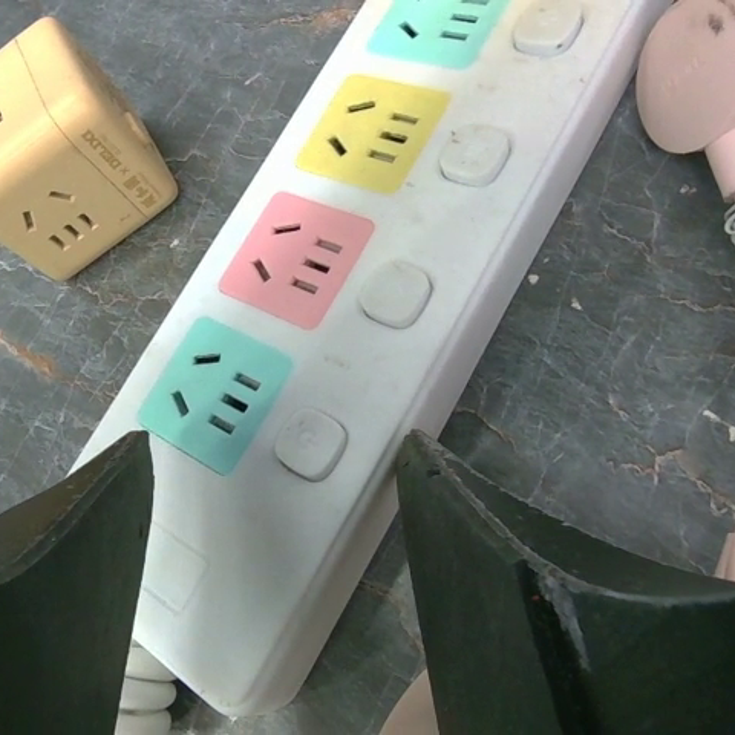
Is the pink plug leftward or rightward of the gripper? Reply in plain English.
The pink plug? right.
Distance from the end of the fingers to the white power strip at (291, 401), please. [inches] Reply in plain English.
roughly 0.6 inches
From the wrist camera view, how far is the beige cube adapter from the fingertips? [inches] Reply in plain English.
About 4.6 inches from the beige cube adapter.
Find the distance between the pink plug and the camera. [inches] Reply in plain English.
It's roughly 5.9 inches from the lens.
